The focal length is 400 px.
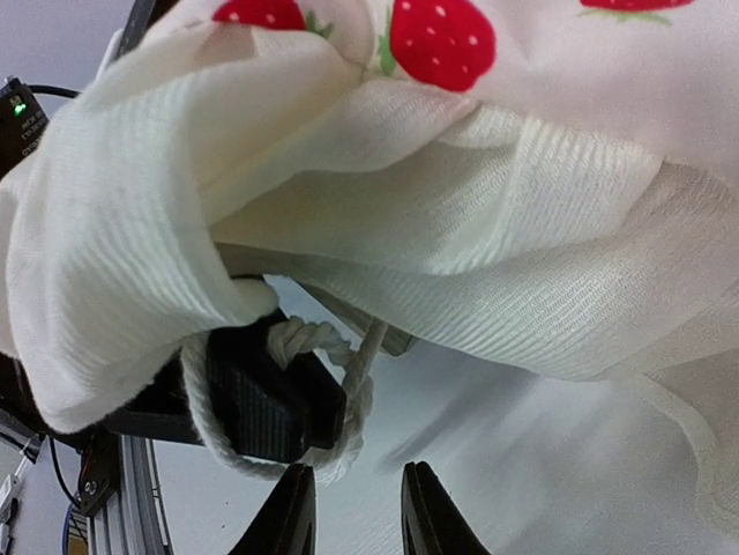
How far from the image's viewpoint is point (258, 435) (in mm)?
77

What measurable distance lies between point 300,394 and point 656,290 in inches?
2.63

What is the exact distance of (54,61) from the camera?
0.330m

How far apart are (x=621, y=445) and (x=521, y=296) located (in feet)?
0.366

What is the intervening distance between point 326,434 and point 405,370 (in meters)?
0.122

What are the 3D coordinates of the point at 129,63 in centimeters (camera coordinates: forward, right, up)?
(3.9, -2.9, 2.7)

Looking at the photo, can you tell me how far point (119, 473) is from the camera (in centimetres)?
27.9

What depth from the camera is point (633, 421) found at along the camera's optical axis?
0.393ft

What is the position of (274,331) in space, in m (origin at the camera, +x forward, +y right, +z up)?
(0.089, -0.020, -0.012)

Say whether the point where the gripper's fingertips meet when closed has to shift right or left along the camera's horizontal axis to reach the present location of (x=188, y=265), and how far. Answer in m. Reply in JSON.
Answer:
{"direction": "left", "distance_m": 0.018}

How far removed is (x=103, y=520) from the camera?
0.258m

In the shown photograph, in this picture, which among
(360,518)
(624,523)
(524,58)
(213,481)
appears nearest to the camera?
(524,58)

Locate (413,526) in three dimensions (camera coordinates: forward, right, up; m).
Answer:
(0.074, 0.011, -0.054)

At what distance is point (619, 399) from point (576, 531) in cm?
5.3

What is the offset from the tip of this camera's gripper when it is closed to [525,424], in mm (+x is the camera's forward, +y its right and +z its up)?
(54, 69, -8)

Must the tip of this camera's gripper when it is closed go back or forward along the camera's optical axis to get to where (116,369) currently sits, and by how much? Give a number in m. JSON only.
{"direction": "back", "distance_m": 0.035}

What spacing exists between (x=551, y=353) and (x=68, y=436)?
0.427 metres

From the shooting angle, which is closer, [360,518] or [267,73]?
[267,73]

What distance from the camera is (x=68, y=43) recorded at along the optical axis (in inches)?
12.99

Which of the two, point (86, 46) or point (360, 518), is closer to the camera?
point (360, 518)

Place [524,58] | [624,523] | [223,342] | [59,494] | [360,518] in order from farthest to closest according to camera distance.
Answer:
[59,494], [360,518], [624,523], [223,342], [524,58]

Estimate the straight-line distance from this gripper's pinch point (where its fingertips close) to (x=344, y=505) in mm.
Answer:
97

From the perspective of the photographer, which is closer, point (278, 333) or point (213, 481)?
point (278, 333)

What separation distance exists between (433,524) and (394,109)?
0.232 ft

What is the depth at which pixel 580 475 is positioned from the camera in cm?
12.1

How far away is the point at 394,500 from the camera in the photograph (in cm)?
16.0

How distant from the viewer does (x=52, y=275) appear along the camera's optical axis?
44 millimetres
